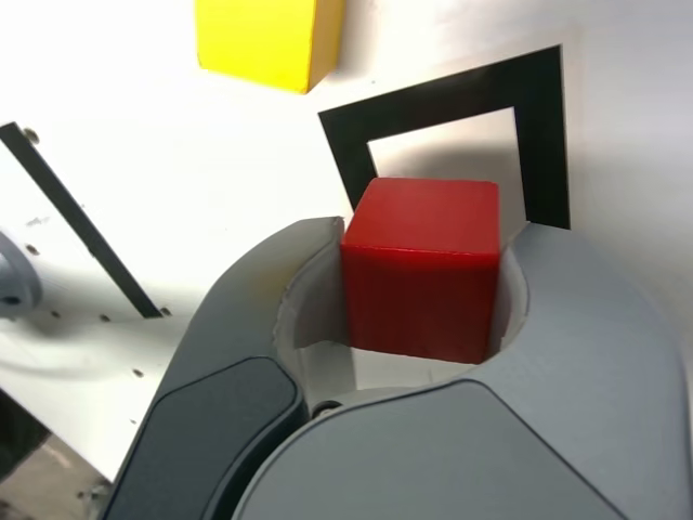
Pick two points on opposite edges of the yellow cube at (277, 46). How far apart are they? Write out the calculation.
Real size ≈ 5.1 cm
Edges: (198, 46), (338, 46)
Size in the image = 338 − 198 = 140 px
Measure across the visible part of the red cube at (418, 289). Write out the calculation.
Real size ≈ 5.4 cm
Edges: (416, 356), (423, 179)
Size in the image = √((423 − 416)² + (356 − 179)²) = 177 px
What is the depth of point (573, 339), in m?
0.07
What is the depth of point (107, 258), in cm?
28.4
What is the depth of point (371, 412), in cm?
6.0
